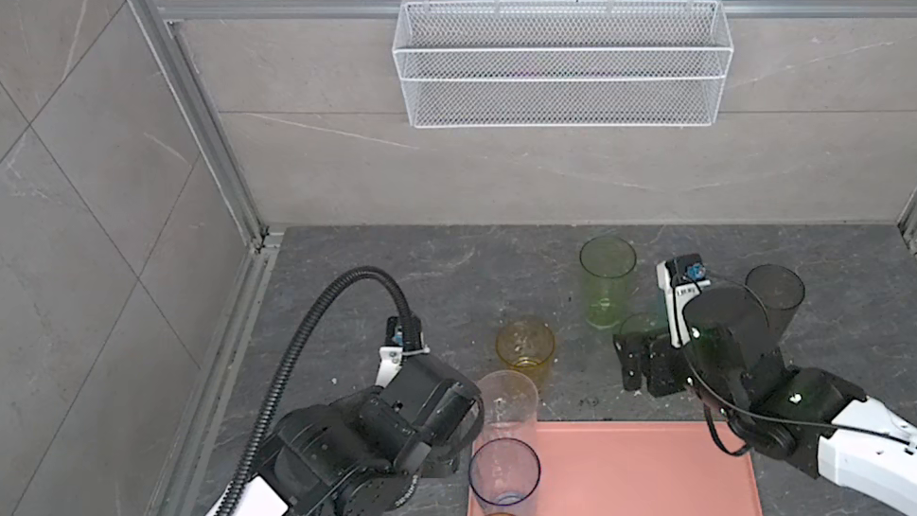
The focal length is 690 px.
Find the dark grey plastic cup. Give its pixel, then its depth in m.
(774, 300), 0.942 m
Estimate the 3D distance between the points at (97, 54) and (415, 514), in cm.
70.1
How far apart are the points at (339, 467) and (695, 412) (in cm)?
64.4
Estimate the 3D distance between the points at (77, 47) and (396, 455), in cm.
67.7
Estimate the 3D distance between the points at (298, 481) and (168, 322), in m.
0.682
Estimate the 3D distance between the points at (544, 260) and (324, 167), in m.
0.412
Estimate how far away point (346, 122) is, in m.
1.101
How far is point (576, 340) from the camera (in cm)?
108.3
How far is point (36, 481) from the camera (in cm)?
75.3
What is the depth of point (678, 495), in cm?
91.2
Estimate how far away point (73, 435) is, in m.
0.804
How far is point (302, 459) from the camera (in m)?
0.463
